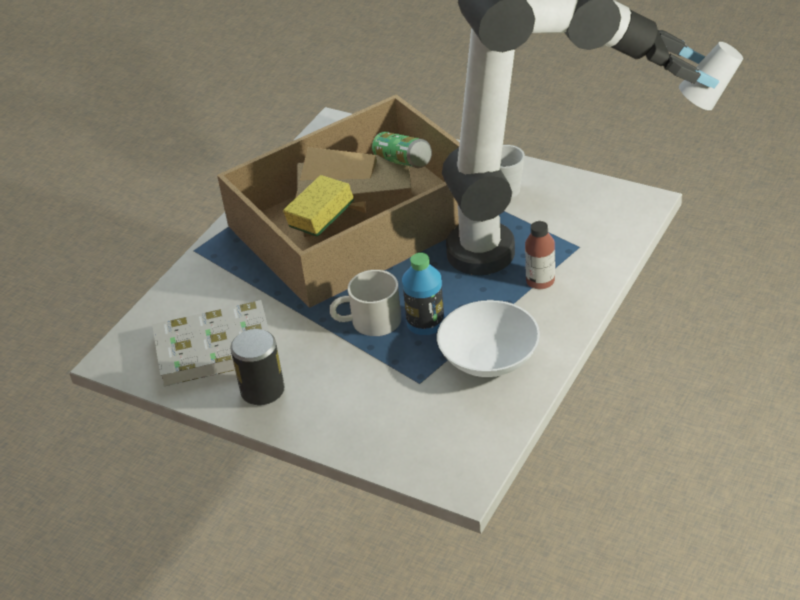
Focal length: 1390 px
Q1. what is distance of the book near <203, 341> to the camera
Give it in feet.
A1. Approximately 7.7 ft.

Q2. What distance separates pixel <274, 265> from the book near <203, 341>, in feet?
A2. Approximately 0.7 ft.

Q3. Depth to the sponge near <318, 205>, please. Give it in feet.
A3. Approximately 8.0 ft.

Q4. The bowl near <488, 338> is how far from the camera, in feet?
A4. Approximately 7.7 ft.

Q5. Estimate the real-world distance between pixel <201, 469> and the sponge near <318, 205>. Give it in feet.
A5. Approximately 3.8 ft.

